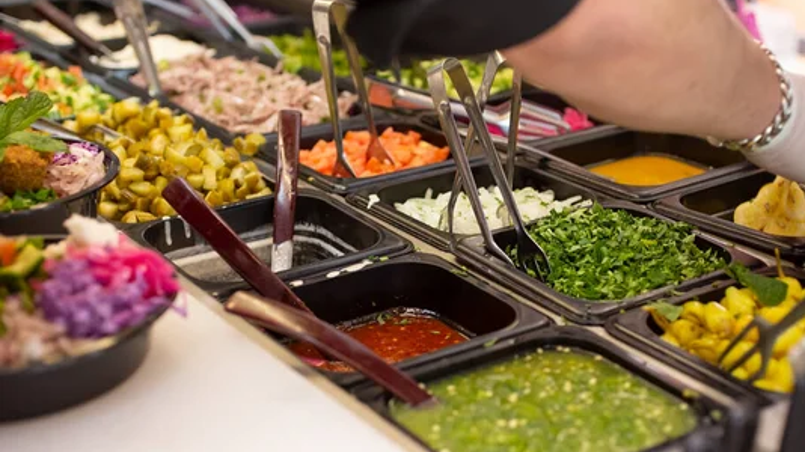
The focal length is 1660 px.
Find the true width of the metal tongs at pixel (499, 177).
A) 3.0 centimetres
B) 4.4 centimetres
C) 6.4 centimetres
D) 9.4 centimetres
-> B
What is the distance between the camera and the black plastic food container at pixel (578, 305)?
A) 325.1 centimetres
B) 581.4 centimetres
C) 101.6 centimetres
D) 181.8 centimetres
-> C
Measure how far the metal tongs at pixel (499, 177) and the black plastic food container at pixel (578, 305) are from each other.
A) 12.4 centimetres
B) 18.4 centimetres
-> A
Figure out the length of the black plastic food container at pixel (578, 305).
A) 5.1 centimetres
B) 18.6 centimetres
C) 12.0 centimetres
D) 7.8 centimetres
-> B
